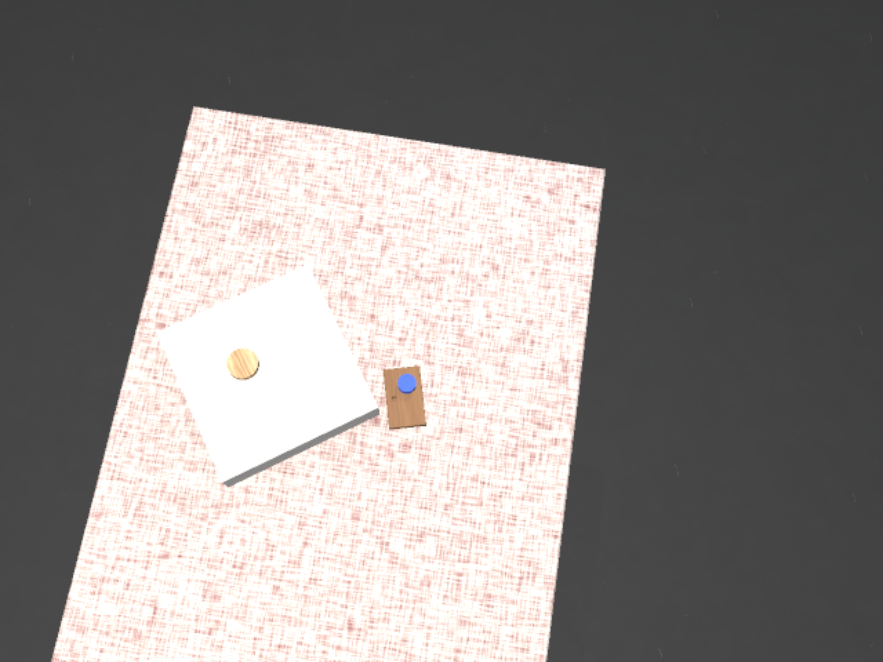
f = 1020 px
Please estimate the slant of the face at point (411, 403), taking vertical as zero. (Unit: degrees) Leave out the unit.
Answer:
90
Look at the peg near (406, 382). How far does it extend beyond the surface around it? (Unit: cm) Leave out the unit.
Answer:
1
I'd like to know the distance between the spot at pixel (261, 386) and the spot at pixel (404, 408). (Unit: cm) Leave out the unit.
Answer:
16
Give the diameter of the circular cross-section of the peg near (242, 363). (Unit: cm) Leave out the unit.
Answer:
3
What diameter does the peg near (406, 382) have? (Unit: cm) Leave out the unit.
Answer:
2
